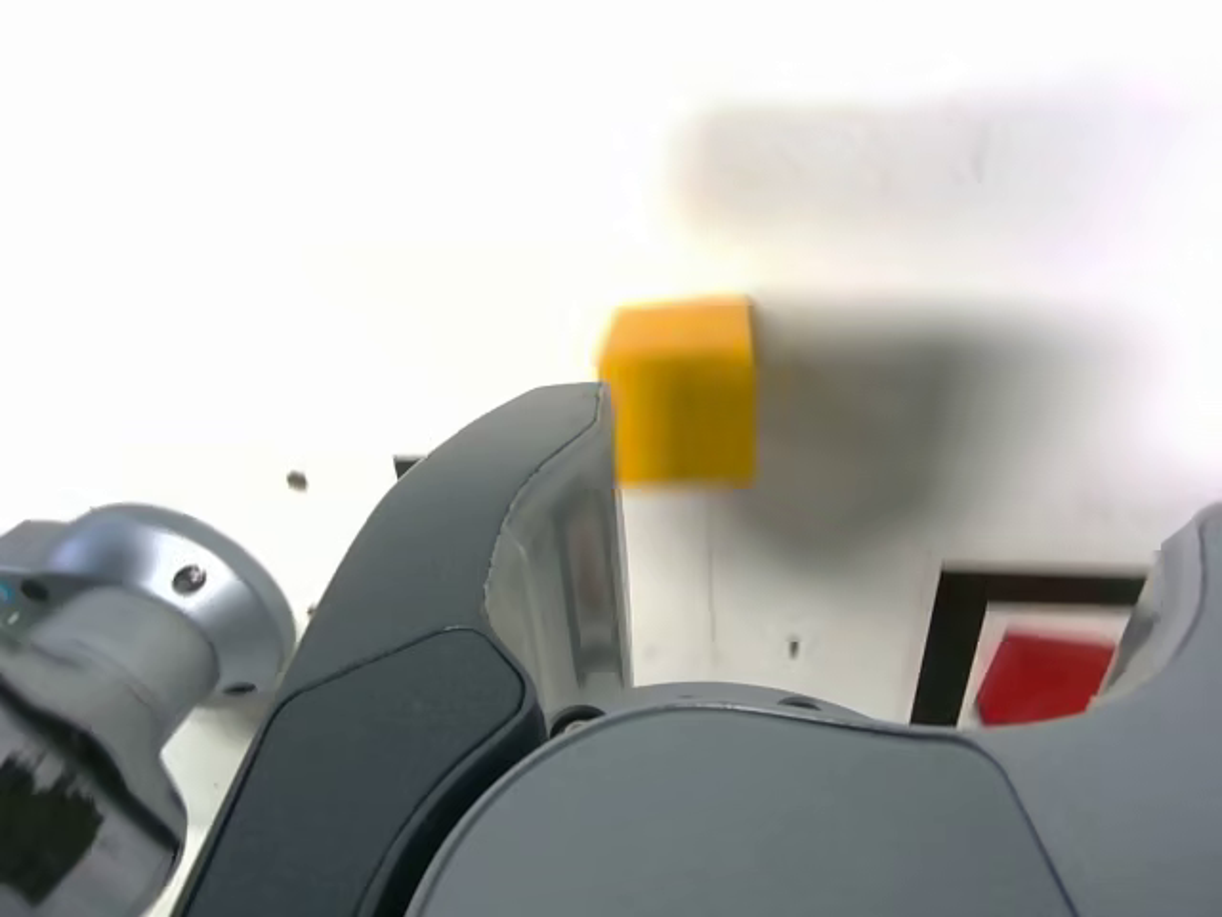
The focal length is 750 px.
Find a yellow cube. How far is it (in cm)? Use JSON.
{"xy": [676, 362], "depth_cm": 18.8}
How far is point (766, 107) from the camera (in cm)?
19.3
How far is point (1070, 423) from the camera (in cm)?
22.5
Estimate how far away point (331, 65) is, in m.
0.20
